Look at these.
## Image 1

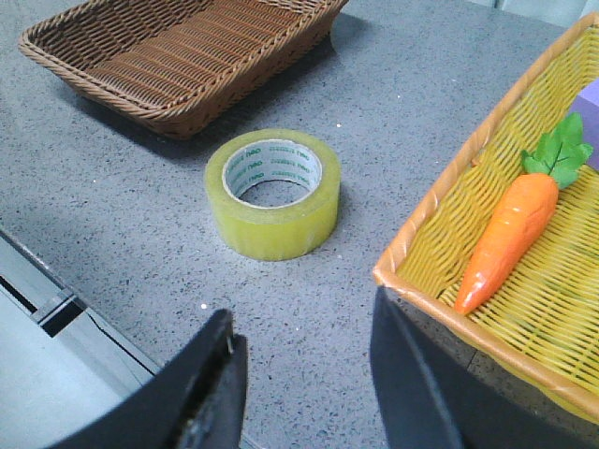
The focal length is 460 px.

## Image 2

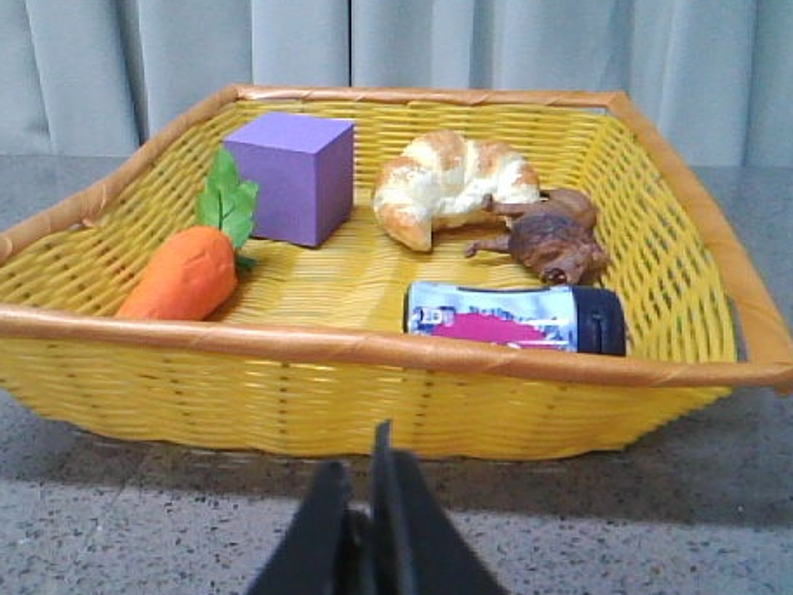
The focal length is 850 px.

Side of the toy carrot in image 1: right.
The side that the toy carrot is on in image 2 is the left.
